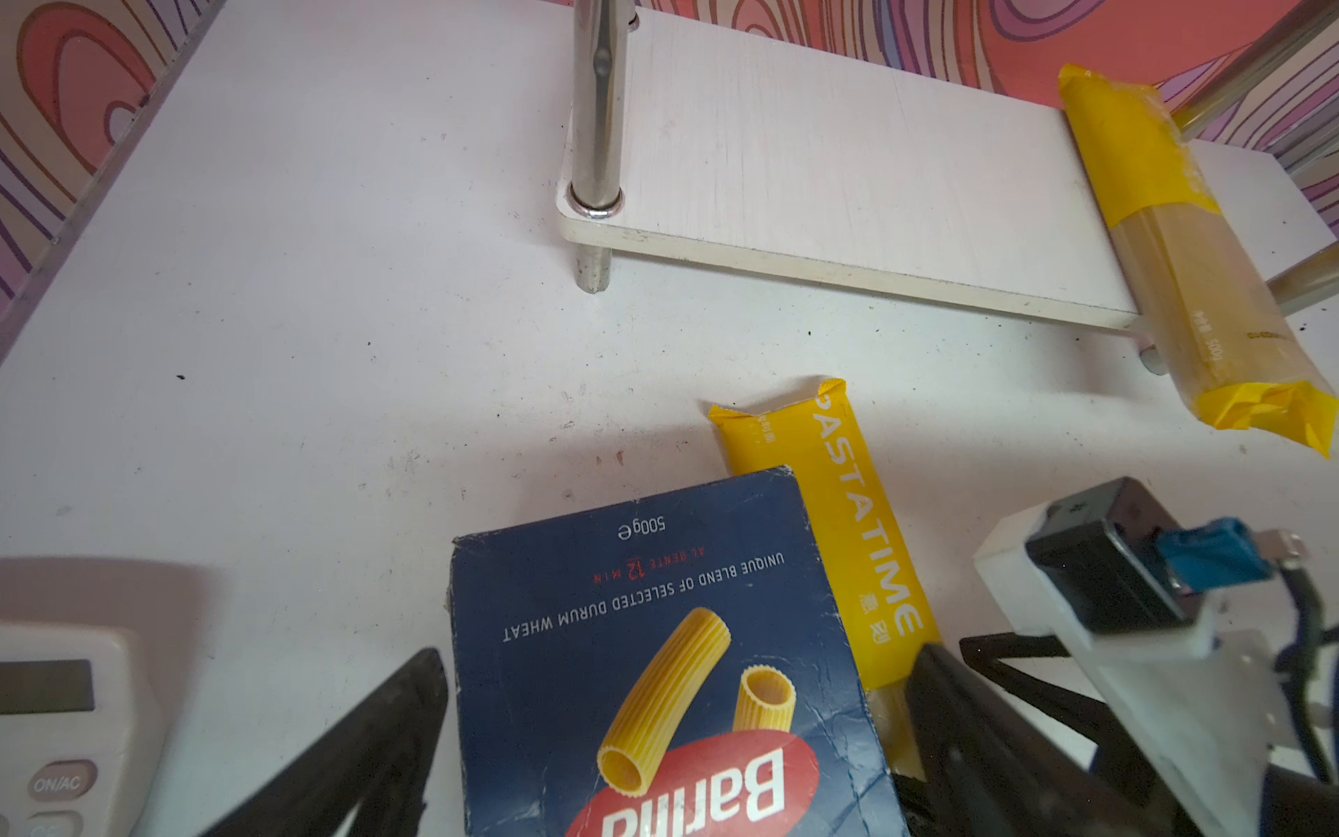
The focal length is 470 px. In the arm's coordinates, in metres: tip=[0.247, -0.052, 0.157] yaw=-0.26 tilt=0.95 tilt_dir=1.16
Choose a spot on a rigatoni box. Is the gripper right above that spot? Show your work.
Rigatoni box: at (637, 616)
Spot straight below the gripper: (624, 675)
Error right in the picture ~ 0.005 m
Error up in the picture ~ 0.018 m
Picture right, in the arm's axes = (cos(yaw), sin(yaw)) = (cos(-0.26), sin(-0.26)) = (0.966, -0.257)
Picture up, in the arm's axes = (-sin(yaw), cos(yaw)) = (0.257, 0.966)
Move = error right * picture right + error up * picture up = 0.005 * (0.966, -0.257) + 0.018 * (0.257, 0.966) = (0.009, 0.016) m
New position = tip + move = (0.247, -0.052) + (0.009, 0.016) = (0.256, -0.036) m
Distance to move = sqrt(0.009**2 + 0.016**2) = 0.018 m
Lined up (within 0.02 m)? 0.018 < 0.02, so yes
